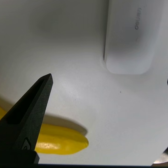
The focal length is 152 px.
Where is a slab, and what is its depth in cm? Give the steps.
Location: (131, 37)
Edge pixels: (106, 33), (156, 38)
Size in the image = sqrt((156 - 106)^2 + (38 - 33)^2) = 50 px
Real size: about 6.4 cm
Depth = focal length * real size / size in the image = 152 * 6.4 / 50 = 19.5 cm
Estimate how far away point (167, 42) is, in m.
0.22
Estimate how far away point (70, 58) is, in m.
0.20
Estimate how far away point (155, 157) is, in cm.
30.0
